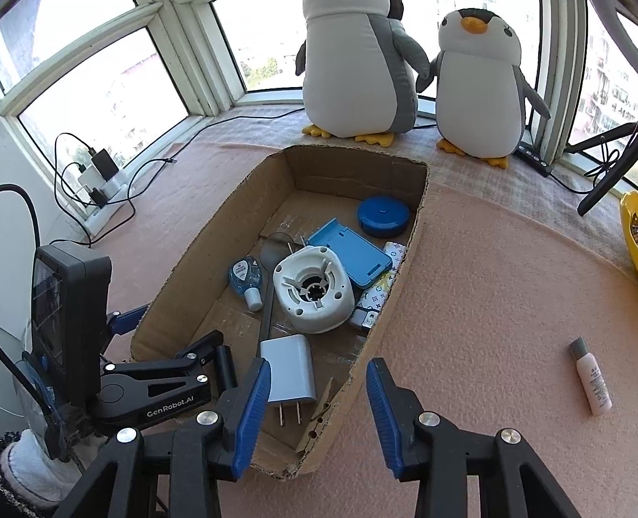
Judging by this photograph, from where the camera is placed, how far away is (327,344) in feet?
0.68

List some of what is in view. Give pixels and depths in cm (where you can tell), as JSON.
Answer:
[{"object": "cardboard box", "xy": [208, 246], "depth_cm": 24.1}, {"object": "white plug charger", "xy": [289, 368], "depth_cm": 17.7}, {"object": "blue disc", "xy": [382, 214], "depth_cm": 25.6}, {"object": "wooden clothespin", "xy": [319, 416]}, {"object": "small pink tube", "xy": [591, 377]}, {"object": "blue bottle", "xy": [246, 275], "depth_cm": 24.7}]

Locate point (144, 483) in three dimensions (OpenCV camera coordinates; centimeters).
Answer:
(-5.0, 6.1, 4.8)

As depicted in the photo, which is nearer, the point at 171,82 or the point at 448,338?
the point at 448,338

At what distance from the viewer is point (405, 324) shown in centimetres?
20.9

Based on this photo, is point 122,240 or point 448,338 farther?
point 122,240

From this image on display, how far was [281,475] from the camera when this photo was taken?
0.356 ft

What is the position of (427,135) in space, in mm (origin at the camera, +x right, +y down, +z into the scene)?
(162, -192, 374)

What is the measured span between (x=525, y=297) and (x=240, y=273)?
0.852 feet

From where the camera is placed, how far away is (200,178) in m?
0.42

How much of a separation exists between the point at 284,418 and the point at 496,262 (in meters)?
0.23

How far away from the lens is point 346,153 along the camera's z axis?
26.3 centimetres

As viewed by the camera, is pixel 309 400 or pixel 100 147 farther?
pixel 100 147

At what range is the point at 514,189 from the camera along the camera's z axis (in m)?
0.28

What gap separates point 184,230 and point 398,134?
34.0cm

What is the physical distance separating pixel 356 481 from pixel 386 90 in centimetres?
41.8

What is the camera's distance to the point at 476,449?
0.06 m

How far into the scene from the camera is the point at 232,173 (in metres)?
0.40
